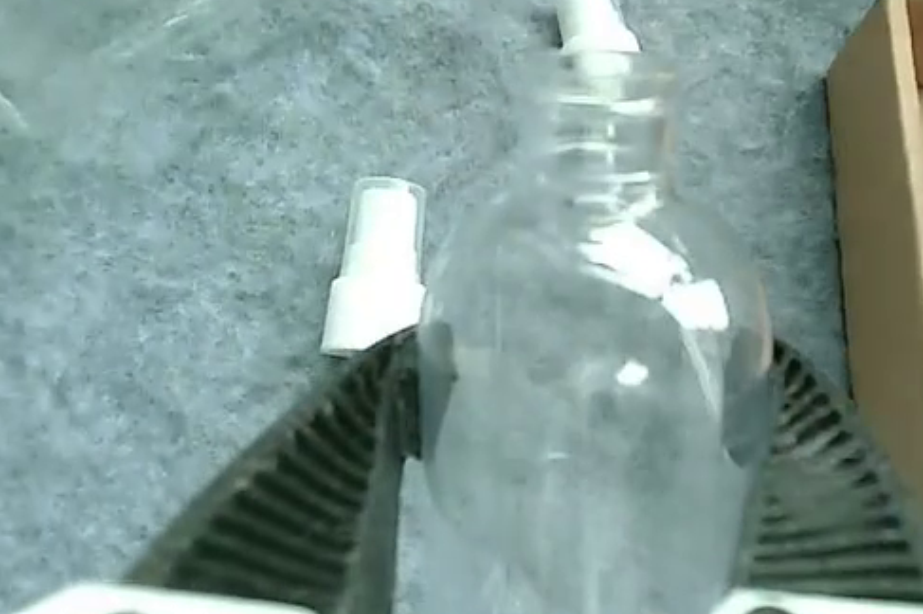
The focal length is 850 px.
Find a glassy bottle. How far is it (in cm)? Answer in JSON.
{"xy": [596, 334], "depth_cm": 10.9}
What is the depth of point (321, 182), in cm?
22.1
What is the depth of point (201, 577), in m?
0.078
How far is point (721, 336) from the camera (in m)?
0.112
